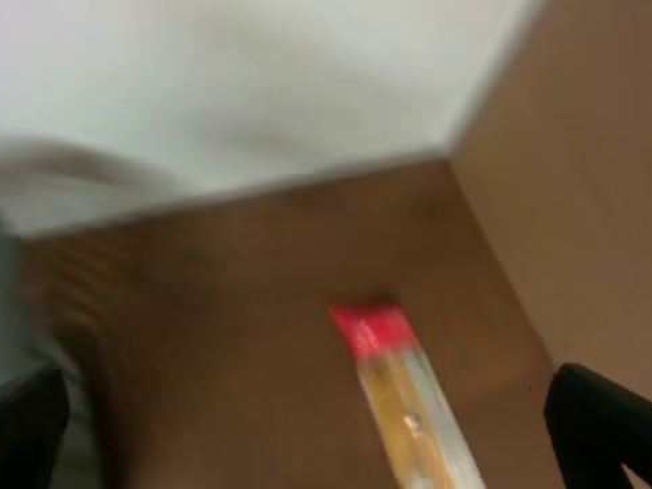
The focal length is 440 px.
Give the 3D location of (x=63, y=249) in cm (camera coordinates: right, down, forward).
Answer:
(-31.6, 0.6, 51.6)

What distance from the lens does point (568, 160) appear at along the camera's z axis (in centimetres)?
45.6

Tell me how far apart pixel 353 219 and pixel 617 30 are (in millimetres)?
336

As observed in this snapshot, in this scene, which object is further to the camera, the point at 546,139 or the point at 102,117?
the point at 546,139

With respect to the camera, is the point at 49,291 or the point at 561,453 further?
the point at 49,291

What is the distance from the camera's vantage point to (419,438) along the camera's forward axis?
0.457 metres

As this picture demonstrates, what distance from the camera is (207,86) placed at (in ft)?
1.400

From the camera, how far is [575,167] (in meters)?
0.451

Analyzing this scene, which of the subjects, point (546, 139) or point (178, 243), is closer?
point (546, 139)

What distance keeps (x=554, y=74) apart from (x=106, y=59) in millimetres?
422

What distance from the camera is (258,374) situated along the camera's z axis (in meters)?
0.491

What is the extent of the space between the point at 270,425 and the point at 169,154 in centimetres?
32.1

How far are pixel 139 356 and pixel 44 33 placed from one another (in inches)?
12.78

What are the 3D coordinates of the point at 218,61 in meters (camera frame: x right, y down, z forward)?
(-0.101, -0.171, 0.407)

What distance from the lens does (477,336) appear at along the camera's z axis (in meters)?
0.552

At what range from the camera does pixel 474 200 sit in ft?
2.034

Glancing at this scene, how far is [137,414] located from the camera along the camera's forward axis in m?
0.454

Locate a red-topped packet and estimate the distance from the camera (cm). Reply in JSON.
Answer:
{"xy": [402, 394], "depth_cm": 47.2}
